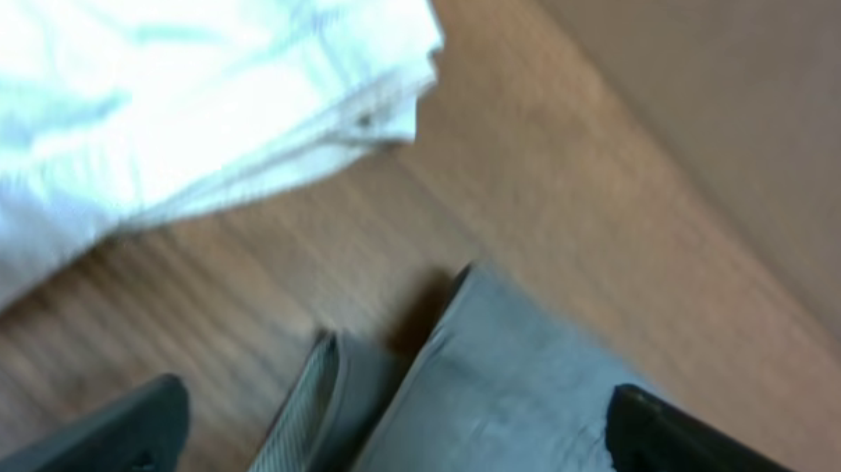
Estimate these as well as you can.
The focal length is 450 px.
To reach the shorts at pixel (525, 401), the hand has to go right.
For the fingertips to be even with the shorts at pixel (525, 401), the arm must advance 0.09 meters.
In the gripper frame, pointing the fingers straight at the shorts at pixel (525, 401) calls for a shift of 0.06 meters right and 0.09 meters down.
